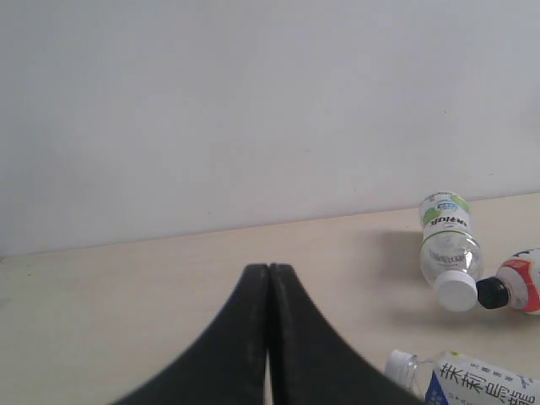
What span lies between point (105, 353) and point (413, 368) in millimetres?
327

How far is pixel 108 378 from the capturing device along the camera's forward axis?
429 millimetres

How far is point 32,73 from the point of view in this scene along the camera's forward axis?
1.967ft

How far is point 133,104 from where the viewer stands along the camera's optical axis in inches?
24.73

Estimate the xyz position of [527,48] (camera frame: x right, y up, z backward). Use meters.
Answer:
(0.400, 0.209, -0.647)

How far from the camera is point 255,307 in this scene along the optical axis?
90 millimetres

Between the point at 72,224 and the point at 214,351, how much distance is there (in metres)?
0.703

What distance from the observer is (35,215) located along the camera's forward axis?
687 mm

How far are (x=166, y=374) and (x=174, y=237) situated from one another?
26.44 inches

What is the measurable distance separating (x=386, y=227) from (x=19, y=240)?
2.000 feet

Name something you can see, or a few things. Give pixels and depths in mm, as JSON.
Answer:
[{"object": "back bottle", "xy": [448, 245], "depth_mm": 460}]

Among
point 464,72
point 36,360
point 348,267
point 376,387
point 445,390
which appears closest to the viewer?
point 376,387

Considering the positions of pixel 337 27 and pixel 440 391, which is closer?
pixel 440 391

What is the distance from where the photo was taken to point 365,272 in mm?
560

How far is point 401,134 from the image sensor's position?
0.685m

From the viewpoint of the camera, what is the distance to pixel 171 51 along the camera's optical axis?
602mm

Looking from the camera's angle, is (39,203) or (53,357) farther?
(39,203)

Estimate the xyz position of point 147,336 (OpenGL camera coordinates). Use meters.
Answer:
(-0.141, -0.177, -0.485)
